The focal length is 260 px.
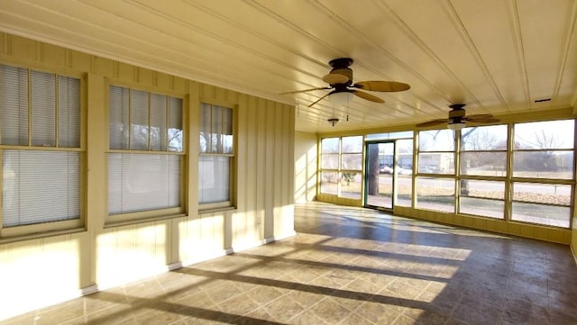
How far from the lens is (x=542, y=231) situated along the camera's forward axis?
5.13 metres

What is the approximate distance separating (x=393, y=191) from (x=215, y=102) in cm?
584

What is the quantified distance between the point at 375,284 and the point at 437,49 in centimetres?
272

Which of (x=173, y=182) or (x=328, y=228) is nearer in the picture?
(x=173, y=182)

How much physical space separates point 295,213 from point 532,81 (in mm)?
5502

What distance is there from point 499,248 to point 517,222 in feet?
4.75

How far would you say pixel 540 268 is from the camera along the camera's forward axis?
3699 mm

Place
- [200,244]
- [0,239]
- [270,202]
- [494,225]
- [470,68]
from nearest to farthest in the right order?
1. [0,239]
2. [470,68]
3. [200,244]
4. [270,202]
5. [494,225]

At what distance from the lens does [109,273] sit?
2971mm

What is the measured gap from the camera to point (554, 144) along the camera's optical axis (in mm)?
5090

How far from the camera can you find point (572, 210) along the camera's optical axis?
4.83m

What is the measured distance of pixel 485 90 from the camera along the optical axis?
398 cm

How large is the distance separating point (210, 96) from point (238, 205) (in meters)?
1.77

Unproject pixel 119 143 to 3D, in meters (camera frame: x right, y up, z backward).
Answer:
(-2.05, 0.23, -3.12)

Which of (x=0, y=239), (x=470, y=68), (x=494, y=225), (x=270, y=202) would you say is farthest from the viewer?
(x=494, y=225)

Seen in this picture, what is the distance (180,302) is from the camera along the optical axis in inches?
106

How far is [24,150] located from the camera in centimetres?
255

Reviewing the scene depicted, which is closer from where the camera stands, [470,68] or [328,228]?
[470,68]

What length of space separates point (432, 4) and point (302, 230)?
4541 millimetres

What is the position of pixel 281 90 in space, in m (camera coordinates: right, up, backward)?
(-0.11, 1.22, -4.36)

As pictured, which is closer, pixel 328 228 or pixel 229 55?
pixel 229 55

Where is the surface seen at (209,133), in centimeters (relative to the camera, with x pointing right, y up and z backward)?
(-121, 44, -397)

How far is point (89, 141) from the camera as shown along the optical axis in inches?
111
